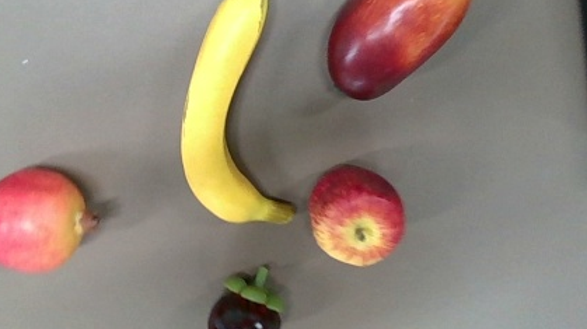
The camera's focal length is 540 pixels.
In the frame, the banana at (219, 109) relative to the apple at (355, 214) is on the left.
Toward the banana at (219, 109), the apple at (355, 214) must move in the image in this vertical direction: up.
